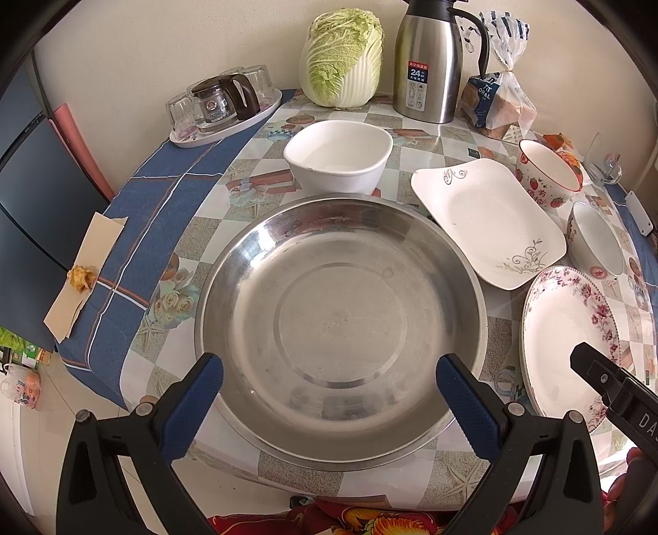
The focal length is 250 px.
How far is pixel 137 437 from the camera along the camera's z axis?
1.84 inches

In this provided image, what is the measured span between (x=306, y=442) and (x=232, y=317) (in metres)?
0.124

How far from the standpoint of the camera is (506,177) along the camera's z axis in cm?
25.3

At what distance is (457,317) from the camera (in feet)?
0.633

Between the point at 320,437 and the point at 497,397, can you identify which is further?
the point at 320,437

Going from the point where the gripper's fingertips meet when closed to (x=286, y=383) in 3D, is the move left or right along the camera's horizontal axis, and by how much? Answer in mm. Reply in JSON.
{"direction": "left", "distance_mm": 33}

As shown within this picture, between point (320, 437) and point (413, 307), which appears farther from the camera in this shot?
point (413, 307)

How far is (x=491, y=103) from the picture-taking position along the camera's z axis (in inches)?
11.09

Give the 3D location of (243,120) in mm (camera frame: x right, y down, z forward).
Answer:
(-165, -318, 399)

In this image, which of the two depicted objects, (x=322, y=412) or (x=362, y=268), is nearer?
(x=322, y=412)

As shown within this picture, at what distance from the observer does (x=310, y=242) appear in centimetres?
25.2

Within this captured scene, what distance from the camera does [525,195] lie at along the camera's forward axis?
23.8cm

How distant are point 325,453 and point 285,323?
0.113 meters

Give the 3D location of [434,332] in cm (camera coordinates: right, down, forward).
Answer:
(9.1, 4.2, 19.9)

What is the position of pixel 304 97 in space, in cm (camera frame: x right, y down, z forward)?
(-5.3, -41.3, 45.2)

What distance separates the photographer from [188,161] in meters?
0.367

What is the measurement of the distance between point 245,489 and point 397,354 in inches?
6.75

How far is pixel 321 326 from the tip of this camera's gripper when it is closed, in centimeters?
8.1

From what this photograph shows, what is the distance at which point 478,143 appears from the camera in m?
0.331

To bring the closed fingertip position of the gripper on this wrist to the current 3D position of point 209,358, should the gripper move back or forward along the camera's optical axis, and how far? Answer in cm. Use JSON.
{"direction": "back", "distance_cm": 3.5}

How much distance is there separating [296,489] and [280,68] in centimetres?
74.9

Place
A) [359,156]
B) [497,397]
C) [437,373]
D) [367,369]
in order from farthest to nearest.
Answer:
1. [359,156]
2. [367,369]
3. [437,373]
4. [497,397]

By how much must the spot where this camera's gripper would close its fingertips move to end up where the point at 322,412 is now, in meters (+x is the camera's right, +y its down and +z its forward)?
(-0.004, 0.065, 0.046)

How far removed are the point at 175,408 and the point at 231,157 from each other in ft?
1.280

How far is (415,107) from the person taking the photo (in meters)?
0.356

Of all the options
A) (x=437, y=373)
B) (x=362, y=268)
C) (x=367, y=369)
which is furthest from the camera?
(x=362, y=268)

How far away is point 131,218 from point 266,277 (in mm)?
297
